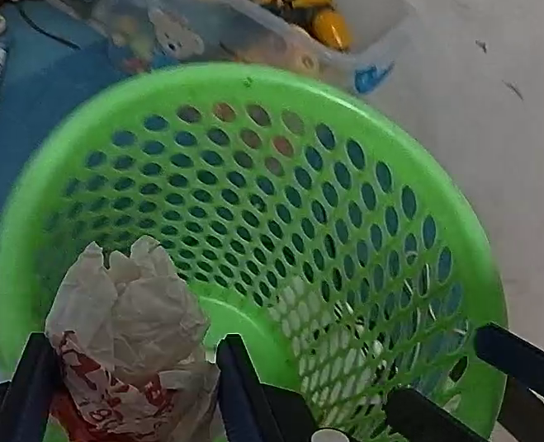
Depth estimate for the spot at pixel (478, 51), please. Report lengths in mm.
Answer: 745
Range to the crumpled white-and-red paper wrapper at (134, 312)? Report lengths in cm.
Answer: 11.7
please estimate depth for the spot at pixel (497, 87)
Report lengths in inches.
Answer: 29.9
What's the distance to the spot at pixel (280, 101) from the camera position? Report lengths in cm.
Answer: 31.3
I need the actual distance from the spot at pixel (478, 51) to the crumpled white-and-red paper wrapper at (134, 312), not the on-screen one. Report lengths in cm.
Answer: 78.7
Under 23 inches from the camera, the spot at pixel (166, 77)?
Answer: Yes.
